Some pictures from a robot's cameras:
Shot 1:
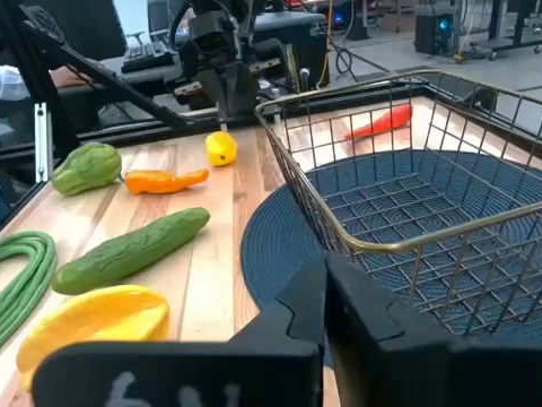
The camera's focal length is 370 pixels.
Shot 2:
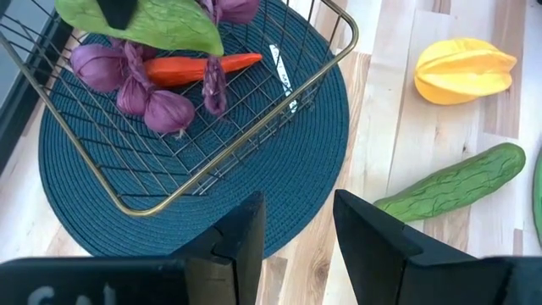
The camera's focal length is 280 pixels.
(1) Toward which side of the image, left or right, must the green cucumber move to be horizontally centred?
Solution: left
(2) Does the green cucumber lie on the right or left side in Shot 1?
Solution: left
